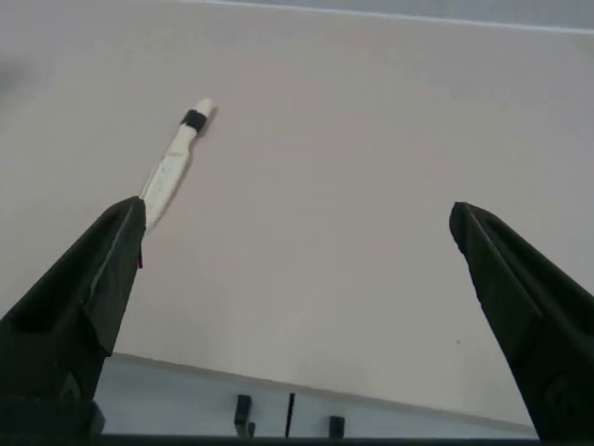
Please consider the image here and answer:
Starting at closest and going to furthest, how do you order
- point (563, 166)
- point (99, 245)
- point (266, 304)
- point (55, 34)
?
point (99, 245)
point (266, 304)
point (563, 166)
point (55, 34)

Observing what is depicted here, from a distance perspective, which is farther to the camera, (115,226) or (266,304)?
(266,304)

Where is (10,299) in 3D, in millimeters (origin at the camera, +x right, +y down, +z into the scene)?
(-218, 58, 294)

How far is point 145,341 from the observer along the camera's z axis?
10.96 inches

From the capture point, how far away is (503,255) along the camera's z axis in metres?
0.101

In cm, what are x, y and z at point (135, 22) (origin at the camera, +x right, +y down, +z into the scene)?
(-22.7, -28.1, 55.2)

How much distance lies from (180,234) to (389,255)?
172mm

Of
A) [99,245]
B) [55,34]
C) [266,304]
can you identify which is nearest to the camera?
[99,245]

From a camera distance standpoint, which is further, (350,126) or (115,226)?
(350,126)

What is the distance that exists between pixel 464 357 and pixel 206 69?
409 millimetres

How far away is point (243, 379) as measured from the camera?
269mm

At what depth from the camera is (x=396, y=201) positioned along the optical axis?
0.366 metres

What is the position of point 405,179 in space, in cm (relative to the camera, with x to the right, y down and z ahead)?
(10.0, -4.1, 38.4)

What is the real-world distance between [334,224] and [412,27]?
0.367m

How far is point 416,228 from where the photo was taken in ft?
1.141

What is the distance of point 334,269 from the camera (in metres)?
0.320

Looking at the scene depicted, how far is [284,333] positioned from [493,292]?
20.2 cm

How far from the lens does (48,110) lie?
428 millimetres

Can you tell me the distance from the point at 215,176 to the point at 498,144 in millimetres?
283

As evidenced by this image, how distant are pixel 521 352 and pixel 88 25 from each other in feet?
2.110

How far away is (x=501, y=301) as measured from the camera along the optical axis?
3.89 inches

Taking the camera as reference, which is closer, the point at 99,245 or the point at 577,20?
the point at 99,245

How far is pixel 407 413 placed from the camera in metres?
0.267
